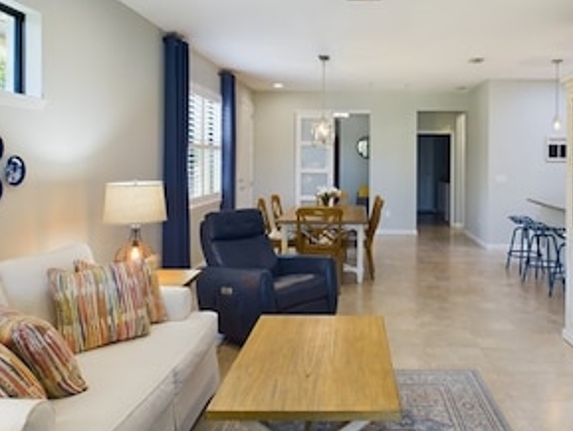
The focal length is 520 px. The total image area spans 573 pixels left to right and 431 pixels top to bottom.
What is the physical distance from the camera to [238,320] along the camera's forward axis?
13.8ft

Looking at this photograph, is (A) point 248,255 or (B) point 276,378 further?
(A) point 248,255

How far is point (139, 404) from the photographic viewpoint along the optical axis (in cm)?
231

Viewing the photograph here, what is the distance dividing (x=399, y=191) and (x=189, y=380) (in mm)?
7084

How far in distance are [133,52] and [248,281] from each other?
221 centimetres

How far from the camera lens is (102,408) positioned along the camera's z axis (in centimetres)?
225

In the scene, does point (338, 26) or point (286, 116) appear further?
point (286, 116)

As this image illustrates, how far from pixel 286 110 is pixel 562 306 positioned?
612 centimetres

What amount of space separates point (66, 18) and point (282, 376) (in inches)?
108

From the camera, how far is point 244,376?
2.38 m

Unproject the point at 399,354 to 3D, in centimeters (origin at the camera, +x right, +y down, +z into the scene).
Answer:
(88, 101, 398)

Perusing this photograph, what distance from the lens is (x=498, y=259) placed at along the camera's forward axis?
732 cm

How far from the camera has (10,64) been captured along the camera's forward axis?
329 centimetres

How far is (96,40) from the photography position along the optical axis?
12.9ft

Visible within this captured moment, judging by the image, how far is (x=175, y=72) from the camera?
17.2 ft

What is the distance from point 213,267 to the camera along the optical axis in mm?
4361

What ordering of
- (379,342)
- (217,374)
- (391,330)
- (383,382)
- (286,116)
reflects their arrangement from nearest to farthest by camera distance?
(383,382) → (379,342) → (217,374) → (391,330) → (286,116)

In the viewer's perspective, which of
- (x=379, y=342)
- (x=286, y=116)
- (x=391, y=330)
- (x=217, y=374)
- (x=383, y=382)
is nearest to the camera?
(x=383, y=382)

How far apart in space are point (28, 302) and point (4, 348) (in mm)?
660

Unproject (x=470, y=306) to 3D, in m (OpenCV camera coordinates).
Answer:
(1.86, 0.88, 5.10)

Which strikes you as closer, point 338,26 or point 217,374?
point 217,374

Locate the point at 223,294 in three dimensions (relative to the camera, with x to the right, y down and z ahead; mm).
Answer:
(-451, 576, 4258)

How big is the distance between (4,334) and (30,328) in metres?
0.09
